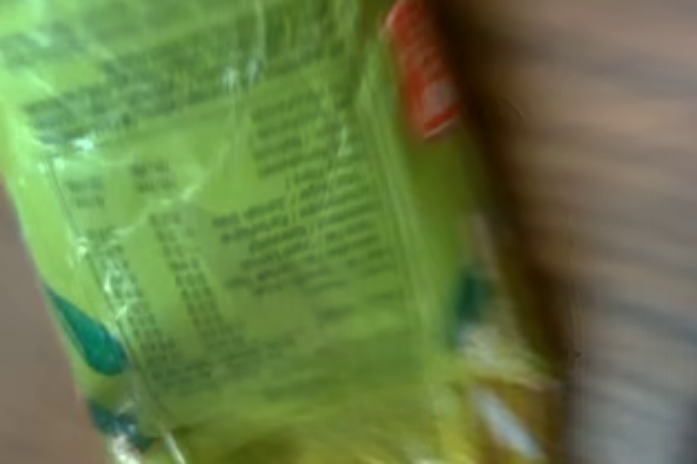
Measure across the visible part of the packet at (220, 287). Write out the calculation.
Physical span ≈ 5.8 cm
Edge pixels: (69, 344), (473, 193)
Apparent span = √((473 - 69)² + (344 - 193)²) = 431 px
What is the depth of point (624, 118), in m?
0.09
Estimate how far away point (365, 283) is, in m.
0.09
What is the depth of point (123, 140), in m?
0.09
